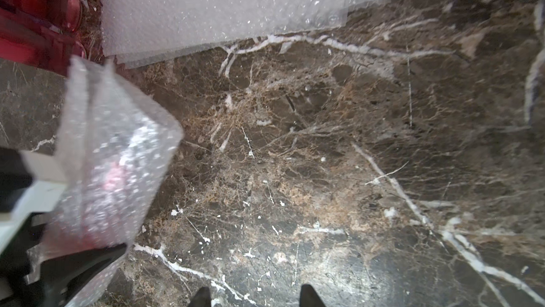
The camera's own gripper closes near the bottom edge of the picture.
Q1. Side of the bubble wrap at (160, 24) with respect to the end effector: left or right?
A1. left

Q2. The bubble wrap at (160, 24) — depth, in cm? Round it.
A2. 26

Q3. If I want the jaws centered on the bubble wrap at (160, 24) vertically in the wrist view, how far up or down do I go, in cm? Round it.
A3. up: 13

